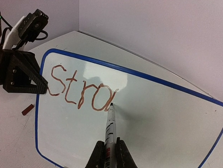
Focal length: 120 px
**Please report the distance between the lens and the marker located at (110,128). (in millimeters)**
102 mm.

**Please report the distance between the lens and point (151,111). (in millimeters)**
140 mm.

**Please report the distance between the lens and point (117,39). (in millimeters)**
631 mm.

**Please report the distance between the lens and point (124,145). (in millimeters)**
83 mm.

**Please report the distance between the lens and point (4,100). (in millimeters)**
290 mm.

**Please report the distance between the lens and point (122,33). (in millimeters)**
595 mm.

